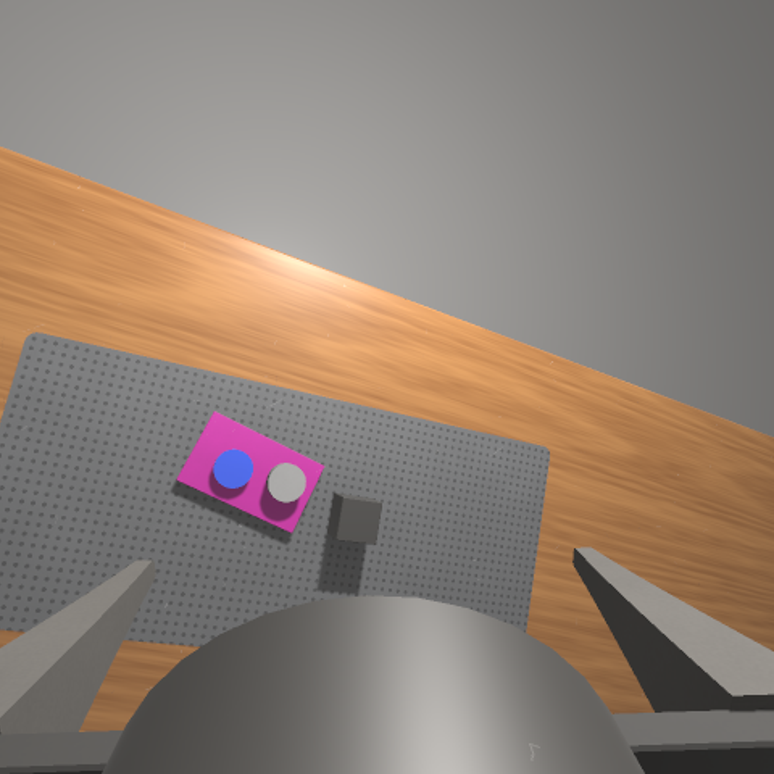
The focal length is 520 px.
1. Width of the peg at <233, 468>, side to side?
about 3.4 centimetres
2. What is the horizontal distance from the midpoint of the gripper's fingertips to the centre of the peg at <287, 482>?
about 3.1 centimetres
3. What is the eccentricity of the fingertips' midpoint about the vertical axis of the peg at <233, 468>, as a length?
about 1.7 centimetres
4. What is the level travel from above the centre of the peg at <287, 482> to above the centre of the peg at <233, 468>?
about 4.8 centimetres
